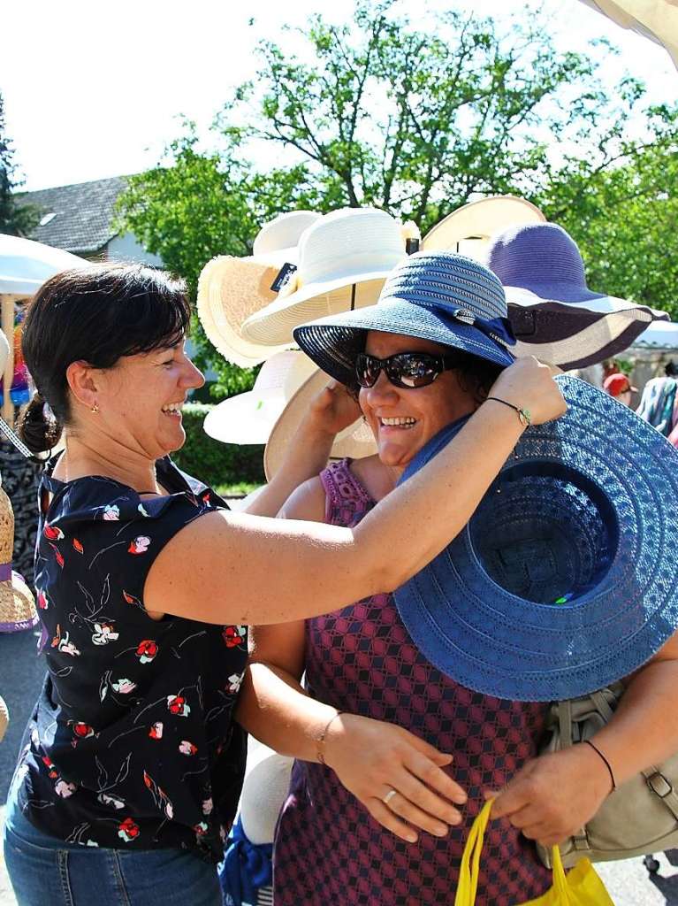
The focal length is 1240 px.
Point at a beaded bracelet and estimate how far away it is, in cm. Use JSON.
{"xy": [323, 739], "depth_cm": 143.4}
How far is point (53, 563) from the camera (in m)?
1.404
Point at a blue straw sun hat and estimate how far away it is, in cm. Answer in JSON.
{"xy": [419, 313], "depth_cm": 145.4}
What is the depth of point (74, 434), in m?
1.461
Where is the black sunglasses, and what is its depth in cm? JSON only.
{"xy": [404, 368], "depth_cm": 153.5}
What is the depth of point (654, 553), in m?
1.379
